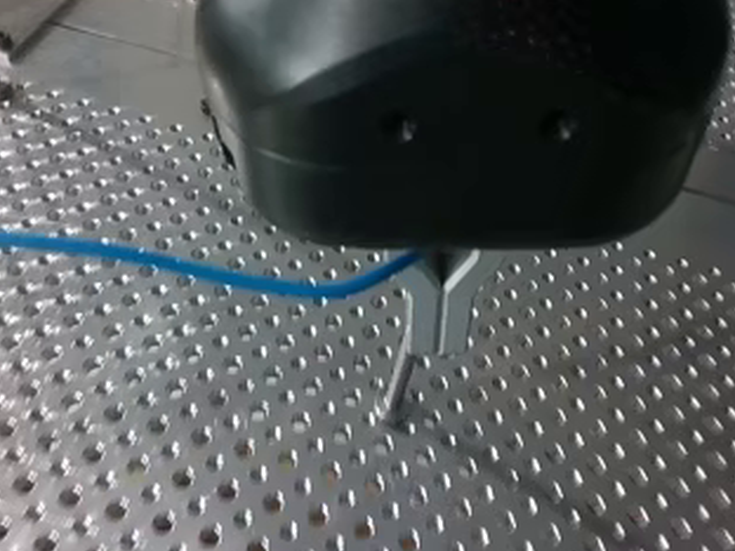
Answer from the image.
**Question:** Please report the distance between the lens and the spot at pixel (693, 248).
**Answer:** 0.442 m.

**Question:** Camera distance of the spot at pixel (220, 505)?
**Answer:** 0.301 m from the camera.

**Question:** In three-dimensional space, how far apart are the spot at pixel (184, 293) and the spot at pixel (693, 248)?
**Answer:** approx 0.306 m

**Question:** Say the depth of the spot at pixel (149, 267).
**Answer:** The spot at pixel (149, 267) sits about 0.373 m away.

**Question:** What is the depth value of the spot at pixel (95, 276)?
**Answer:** Estimated at 0.365 m.

